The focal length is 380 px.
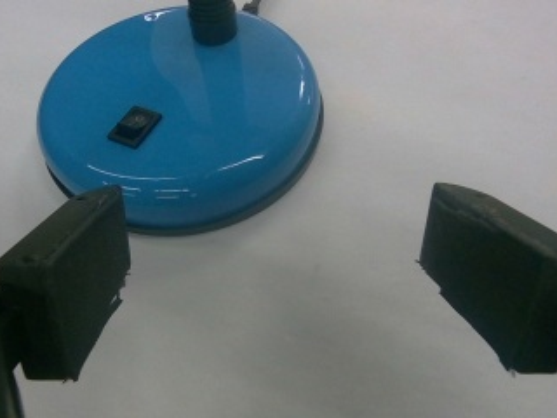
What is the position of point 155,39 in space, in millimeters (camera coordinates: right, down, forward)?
(-64, -89, 193)

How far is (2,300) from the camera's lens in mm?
63

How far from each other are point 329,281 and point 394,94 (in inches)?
4.55

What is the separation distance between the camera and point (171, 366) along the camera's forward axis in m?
0.133

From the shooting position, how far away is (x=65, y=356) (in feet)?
0.218

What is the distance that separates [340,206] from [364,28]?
0.135 m

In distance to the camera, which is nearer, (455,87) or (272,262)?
(272,262)

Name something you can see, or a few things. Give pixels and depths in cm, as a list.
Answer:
- rocker switch (134, 128): 15.6 cm

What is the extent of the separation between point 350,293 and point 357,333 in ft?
0.051

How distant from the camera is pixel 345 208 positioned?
0.172 m

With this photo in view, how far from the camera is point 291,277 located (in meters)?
0.153

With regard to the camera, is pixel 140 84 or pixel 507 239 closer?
pixel 507 239

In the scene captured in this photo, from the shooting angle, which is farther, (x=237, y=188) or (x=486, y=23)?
(x=486, y=23)

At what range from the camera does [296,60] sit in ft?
0.618

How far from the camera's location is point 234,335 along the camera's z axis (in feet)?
0.459

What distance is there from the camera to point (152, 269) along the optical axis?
0.153 meters

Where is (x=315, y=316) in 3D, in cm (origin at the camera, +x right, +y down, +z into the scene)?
(1.4, 4.1, 14.6)

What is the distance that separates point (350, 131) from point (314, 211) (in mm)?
53
